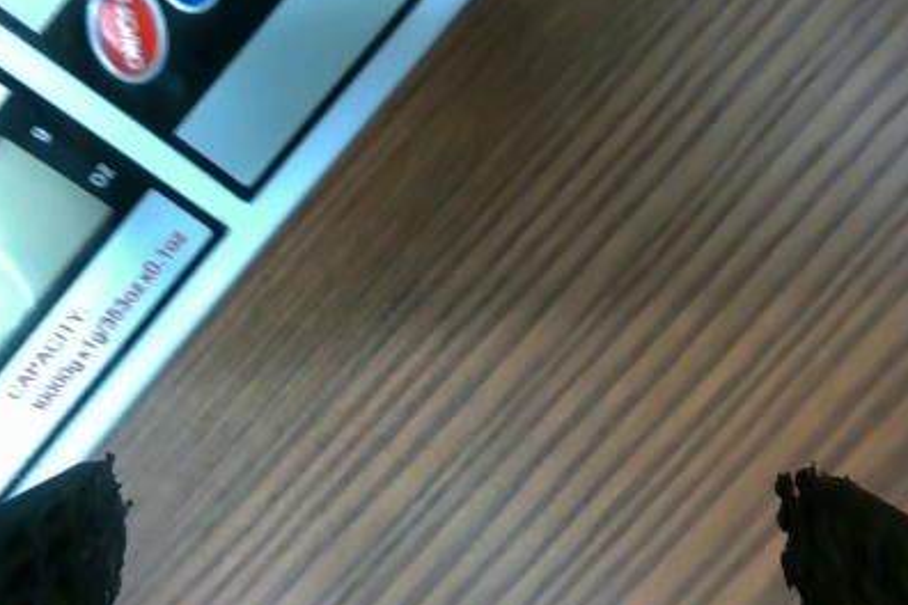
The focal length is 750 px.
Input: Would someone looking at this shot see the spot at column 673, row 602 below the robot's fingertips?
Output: yes
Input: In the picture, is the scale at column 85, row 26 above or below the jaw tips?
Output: above
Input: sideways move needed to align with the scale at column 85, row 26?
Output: left by 5.8 centimetres
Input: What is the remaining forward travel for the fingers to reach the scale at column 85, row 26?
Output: 4.5 centimetres
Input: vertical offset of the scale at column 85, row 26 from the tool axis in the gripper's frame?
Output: up by 5.3 centimetres
